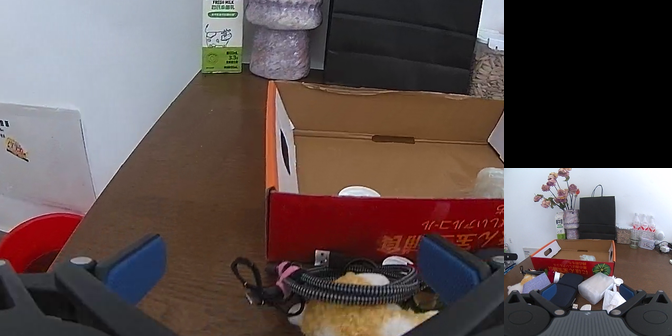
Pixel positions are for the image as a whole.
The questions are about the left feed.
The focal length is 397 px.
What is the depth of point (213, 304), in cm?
26.5
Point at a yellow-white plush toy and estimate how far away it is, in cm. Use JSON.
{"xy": [359, 314], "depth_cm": 20.7}
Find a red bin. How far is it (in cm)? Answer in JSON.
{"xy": [31, 240], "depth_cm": 91.2}
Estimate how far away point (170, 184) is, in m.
0.392
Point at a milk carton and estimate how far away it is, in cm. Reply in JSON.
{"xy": [223, 10], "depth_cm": 65.1}
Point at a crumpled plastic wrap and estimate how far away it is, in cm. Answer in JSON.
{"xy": [500, 184], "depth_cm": 32.7}
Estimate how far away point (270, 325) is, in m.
0.253
